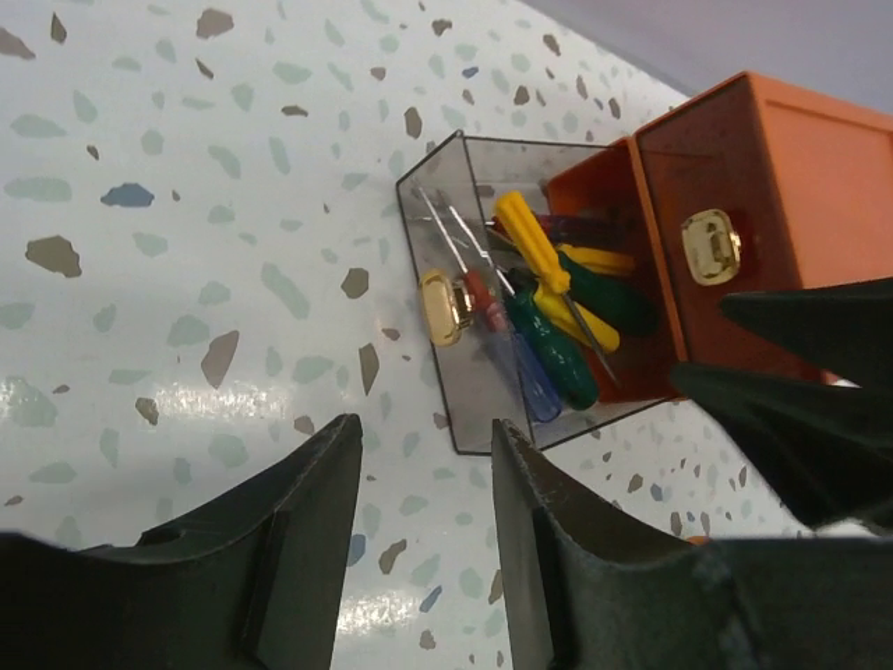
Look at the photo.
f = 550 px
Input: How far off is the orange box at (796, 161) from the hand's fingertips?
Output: Approx. 265 mm
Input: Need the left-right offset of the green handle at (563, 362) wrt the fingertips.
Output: Right by 74 mm
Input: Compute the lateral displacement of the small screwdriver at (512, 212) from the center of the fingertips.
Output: Right by 41 mm
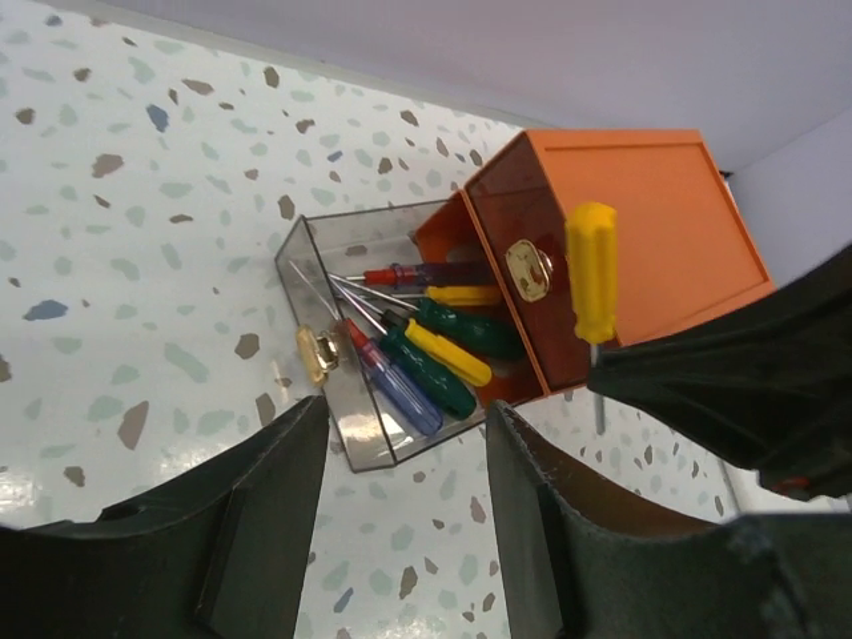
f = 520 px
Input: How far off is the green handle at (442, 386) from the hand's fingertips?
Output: Approx. 225 mm
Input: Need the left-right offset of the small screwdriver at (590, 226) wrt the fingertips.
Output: Right by 58 mm
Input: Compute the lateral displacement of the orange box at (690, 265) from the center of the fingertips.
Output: Right by 199 mm
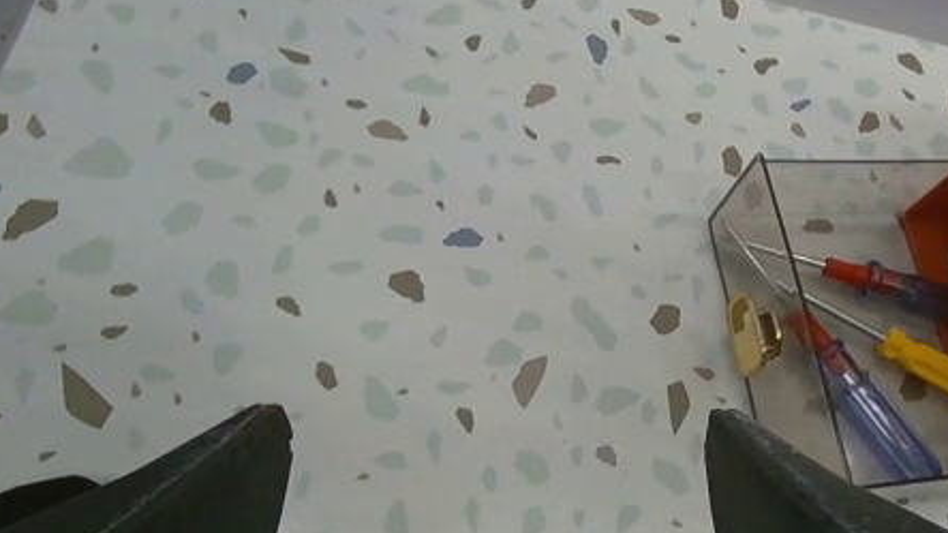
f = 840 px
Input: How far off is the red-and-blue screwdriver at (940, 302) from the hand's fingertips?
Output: Approx. 380 mm
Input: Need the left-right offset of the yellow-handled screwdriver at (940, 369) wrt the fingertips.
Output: Right by 213 mm
